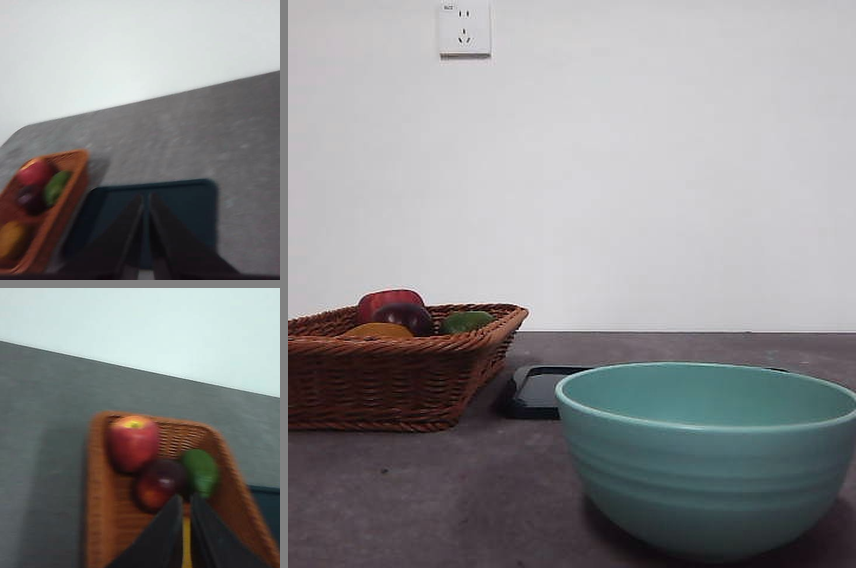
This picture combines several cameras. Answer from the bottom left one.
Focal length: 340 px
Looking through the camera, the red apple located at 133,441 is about 43.7 centimetres away.
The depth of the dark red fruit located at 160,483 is 40.0 centimetres.
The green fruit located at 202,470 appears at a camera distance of 43.5 centimetres.
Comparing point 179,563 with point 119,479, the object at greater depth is point 119,479.
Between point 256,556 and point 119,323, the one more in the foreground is point 256,556.
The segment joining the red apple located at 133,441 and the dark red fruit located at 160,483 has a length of 6.8 centimetres.
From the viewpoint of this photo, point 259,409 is 76.9 centimetres away.
